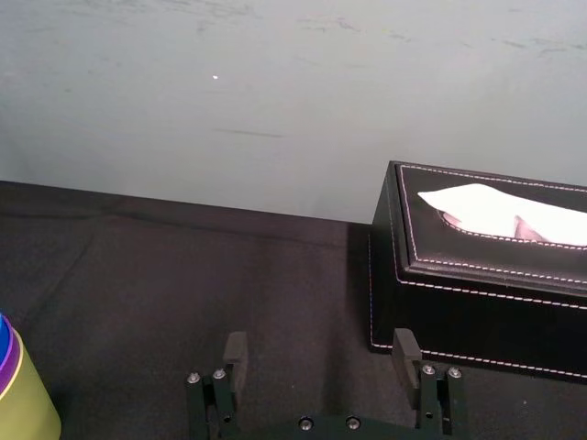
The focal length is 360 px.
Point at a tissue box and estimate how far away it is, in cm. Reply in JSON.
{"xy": [478, 263], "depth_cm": 22.1}
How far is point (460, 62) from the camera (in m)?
0.504
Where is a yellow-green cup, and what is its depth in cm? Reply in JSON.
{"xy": [29, 417], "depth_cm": 17.9}
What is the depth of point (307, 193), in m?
0.687
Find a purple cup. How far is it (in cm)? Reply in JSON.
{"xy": [9, 364], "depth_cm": 15.9}
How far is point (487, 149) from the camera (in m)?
0.583
